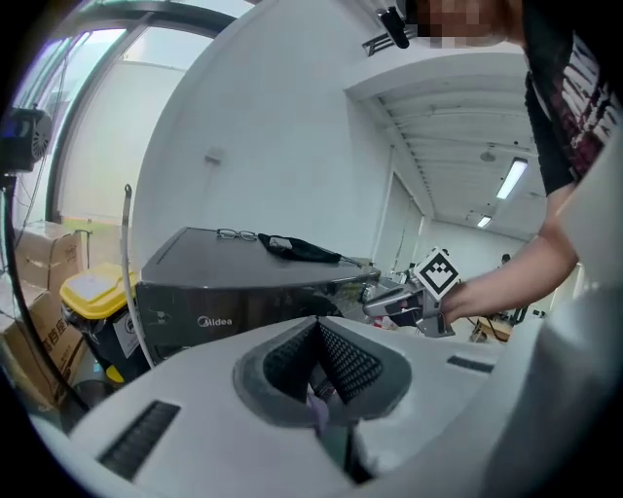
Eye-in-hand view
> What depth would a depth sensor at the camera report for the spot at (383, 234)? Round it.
237 cm
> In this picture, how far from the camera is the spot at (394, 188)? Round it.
235 cm
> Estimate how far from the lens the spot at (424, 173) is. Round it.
241 cm
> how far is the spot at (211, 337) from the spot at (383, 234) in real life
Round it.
260 cm
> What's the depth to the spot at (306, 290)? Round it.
23 cm
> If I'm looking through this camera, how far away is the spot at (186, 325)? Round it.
14 cm
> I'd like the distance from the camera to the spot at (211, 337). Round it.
15 cm
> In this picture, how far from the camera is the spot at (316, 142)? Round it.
102 cm
